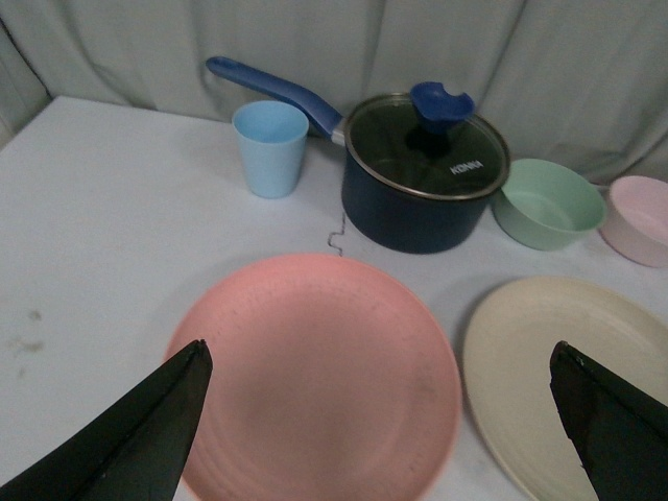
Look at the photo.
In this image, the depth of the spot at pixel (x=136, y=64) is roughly 0.480 m.
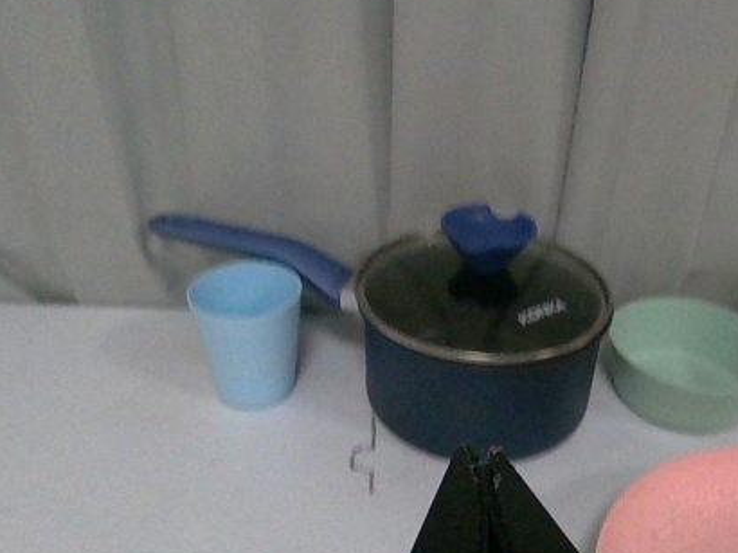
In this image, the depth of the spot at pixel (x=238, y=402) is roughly 0.508 m.
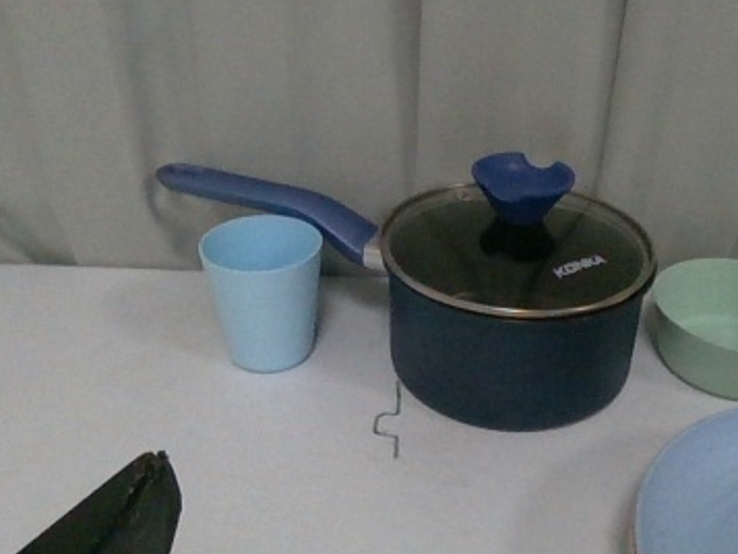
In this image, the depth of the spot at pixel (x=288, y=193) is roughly 0.559 m.
